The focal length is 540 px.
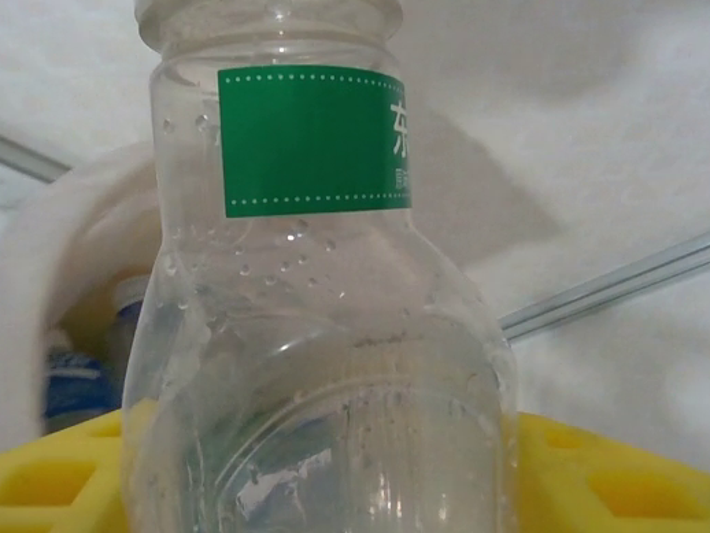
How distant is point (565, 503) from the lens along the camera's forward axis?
0.07 metres

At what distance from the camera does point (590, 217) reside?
0.64 metres

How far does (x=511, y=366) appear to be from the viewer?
807mm

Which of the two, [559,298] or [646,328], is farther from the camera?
[559,298]

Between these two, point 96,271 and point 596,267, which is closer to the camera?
point 96,271

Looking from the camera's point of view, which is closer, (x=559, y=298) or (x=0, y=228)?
(x=0, y=228)

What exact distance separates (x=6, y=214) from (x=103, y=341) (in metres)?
0.22

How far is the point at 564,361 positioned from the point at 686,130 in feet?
1.23

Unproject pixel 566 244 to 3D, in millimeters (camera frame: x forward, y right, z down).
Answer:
(687, 267, -28)

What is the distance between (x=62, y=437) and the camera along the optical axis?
0.08m

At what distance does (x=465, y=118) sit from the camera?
1.653 feet

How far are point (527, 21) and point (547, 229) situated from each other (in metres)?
0.30

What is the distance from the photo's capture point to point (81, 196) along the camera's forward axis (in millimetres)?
205

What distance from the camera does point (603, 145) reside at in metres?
0.54

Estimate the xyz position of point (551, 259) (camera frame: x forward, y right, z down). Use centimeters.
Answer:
(71.8, 26.0, -0.9)

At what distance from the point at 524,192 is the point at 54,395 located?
49.4cm

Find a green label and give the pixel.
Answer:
(309, 143)

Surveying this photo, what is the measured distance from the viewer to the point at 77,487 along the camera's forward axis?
67mm
